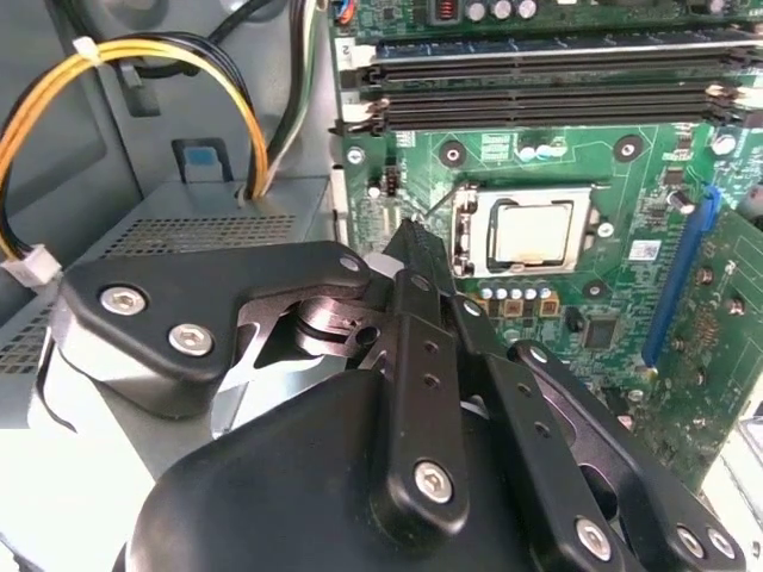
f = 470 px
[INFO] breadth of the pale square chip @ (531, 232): 1.4 in
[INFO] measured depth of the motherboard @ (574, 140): 8.1 in
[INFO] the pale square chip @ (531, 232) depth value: 8.8 in
